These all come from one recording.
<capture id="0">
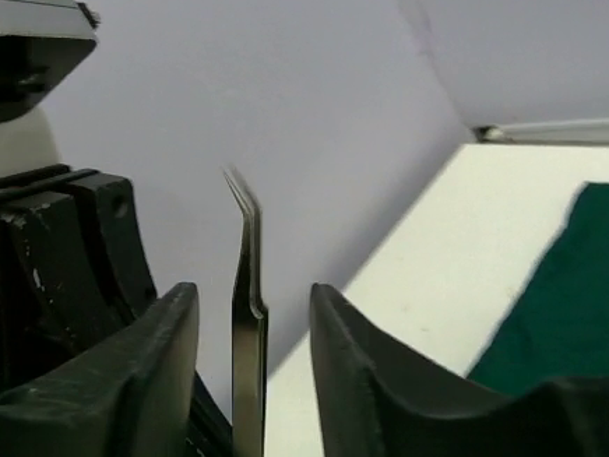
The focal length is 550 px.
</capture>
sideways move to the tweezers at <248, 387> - Right by 0.1 cm.
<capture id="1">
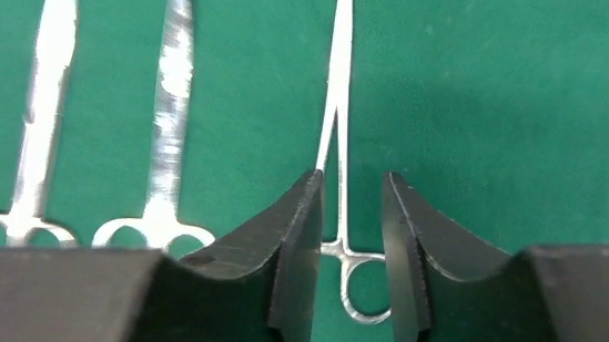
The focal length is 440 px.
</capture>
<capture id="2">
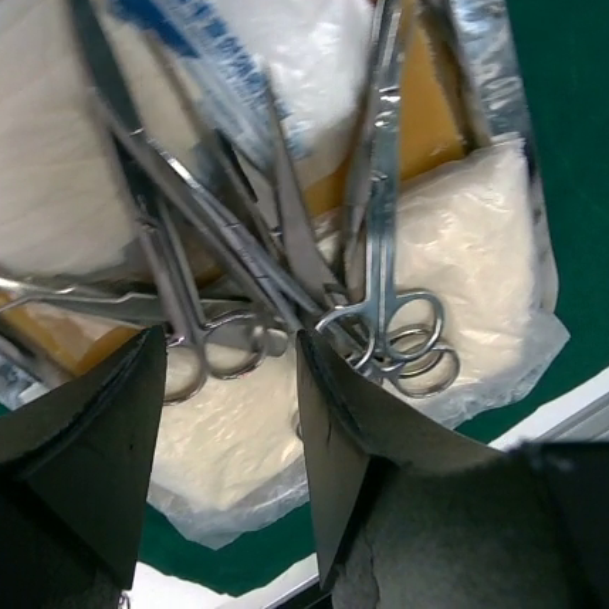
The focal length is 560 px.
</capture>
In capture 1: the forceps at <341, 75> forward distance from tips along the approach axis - 5.7 cm.
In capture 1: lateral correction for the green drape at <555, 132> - Right by 9.5 cm.
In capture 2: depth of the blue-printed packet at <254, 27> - 13.2 cm.
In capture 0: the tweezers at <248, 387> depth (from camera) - 15.5 cm.
